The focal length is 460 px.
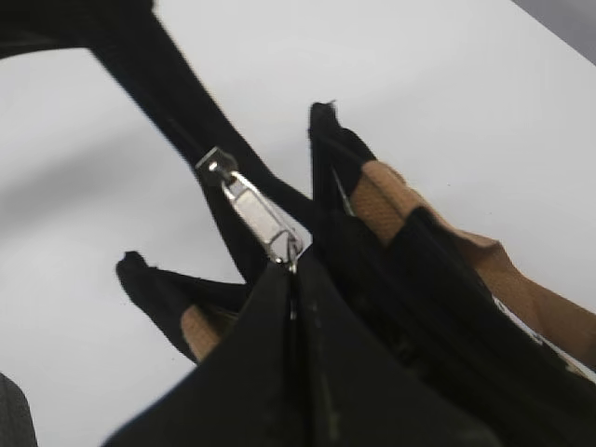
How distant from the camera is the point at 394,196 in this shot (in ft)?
0.54

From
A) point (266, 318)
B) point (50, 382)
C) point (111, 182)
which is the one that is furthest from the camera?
point (111, 182)

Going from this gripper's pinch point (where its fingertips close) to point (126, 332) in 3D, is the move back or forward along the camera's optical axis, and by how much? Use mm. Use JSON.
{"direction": "forward", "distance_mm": 237}

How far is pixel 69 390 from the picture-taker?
1.126ft

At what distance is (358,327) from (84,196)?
15.87 inches

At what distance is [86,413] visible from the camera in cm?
33.3

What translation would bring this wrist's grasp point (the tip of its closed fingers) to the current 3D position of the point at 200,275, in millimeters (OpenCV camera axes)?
(-79, 30, 250)

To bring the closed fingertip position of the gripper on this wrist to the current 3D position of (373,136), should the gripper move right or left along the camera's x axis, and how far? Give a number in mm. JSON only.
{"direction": "right", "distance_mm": 68}

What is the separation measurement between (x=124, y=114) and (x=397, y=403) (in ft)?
1.53

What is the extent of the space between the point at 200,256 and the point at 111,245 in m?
0.08

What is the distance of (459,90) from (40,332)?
414 millimetres

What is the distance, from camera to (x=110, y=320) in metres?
0.36

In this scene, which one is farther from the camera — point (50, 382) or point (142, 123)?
point (142, 123)

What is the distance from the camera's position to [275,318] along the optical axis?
0.09m

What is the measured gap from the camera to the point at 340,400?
0.06 m

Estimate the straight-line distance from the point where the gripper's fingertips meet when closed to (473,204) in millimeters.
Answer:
283

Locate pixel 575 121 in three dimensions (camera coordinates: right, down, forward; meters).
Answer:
(0.232, -0.072, 0.388)

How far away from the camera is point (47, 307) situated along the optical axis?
14.93 inches

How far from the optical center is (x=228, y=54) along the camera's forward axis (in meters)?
0.49

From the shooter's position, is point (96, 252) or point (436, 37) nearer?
point (96, 252)

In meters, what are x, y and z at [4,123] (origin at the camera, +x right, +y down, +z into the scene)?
(-0.315, -0.089, 0.491)

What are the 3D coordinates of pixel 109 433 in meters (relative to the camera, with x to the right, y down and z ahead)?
(-0.134, 0.160, 0.324)

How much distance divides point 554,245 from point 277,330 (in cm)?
31.8

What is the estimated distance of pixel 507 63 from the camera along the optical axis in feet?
1.40

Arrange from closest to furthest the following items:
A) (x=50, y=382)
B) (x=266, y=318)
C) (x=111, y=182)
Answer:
(x=266, y=318)
(x=50, y=382)
(x=111, y=182)

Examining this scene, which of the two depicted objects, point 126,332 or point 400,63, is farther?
point 400,63

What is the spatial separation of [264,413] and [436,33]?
46.9cm
